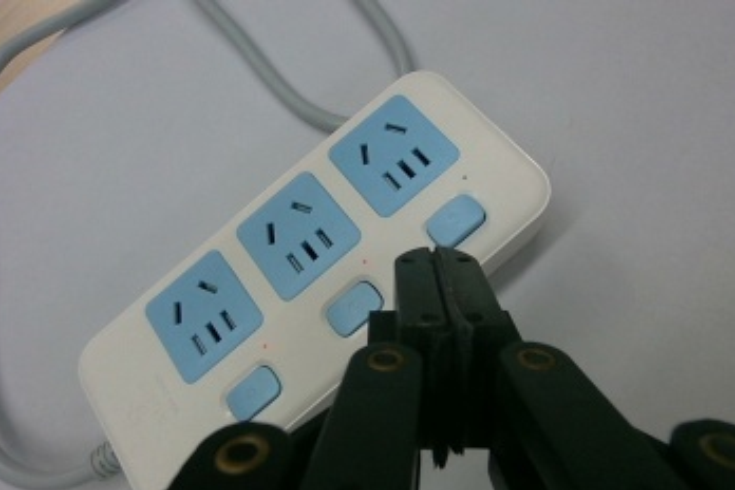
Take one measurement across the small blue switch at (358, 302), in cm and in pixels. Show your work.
Physical span ≈ 1.8 cm
Endpoints: (333, 328), (373, 288)
Apparent span = √((373 - 333)² + (328 - 288)²) = 57 px
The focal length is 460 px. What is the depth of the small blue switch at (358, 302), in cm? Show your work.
Distance = focal length · physical span / apparent span = 460 · 1.8 / 57 = 14.5 cm
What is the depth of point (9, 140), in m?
0.235
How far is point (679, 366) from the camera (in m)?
0.151
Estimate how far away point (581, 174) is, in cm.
17.3
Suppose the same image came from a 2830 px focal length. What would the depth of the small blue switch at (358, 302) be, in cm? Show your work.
Distance = focal length · physical span / apparent span = 2830 · 1.8 / 57 = 89.4 cm
